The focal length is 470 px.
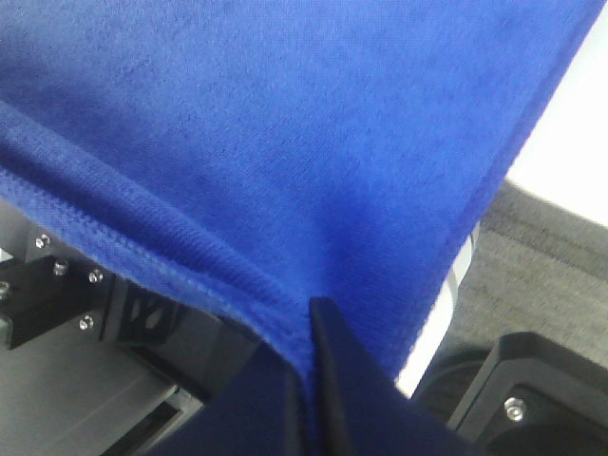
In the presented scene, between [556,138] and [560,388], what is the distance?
113 mm

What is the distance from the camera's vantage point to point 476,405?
0.226 meters

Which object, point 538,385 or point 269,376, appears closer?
point 269,376

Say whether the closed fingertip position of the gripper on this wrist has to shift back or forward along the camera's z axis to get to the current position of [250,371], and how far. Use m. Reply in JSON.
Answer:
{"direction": "back", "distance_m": 0.037}

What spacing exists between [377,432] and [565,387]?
18.4 cm

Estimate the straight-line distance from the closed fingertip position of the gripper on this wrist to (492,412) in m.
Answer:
0.148

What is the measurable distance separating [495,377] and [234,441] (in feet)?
0.629

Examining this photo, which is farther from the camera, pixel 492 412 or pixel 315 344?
pixel 492 412

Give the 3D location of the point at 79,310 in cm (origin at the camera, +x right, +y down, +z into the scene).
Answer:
(-15.7, 6.9, 33.4)

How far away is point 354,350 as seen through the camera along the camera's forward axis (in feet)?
0.299

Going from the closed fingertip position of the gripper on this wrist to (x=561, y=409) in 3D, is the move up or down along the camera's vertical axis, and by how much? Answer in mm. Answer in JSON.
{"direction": "down", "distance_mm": 61}

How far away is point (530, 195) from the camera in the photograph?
0.237 m

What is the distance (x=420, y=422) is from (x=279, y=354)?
2.9 centimetres

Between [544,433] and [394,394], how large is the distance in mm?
184

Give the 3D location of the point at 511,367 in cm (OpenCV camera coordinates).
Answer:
(9.4, 7.0, 21.7)

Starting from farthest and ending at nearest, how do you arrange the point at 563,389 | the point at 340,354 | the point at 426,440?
the point at 563,389
the point at 340,354
the point at 426,440

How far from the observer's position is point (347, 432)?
65mm

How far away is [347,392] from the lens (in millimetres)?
76

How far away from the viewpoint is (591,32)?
0.695ft

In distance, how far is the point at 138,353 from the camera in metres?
0.387

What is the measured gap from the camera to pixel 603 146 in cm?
21.8

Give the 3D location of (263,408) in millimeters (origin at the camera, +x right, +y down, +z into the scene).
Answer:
(-6, 30, 72)

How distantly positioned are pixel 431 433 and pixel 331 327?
0.123 ft

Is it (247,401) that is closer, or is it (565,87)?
(247,401)

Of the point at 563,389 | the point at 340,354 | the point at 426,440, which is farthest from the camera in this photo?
the point at 563,389

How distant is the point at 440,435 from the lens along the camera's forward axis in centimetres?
6.5

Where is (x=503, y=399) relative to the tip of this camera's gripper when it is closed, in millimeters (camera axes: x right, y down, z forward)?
(91, 55, 100)
